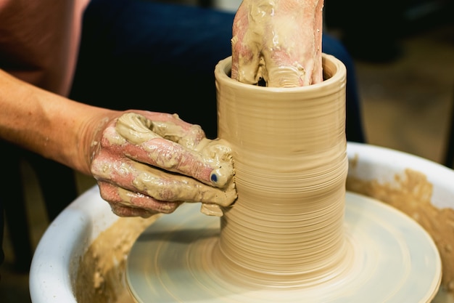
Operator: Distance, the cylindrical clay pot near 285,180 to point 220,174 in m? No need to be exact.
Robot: About 0.06 metres apart.
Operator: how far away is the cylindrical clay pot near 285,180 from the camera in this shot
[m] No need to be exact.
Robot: It's 0.81 metres away.
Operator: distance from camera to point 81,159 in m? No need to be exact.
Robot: Approximately 0.90 metres.
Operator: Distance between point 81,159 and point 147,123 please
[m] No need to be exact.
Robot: Around 0.10 metres.
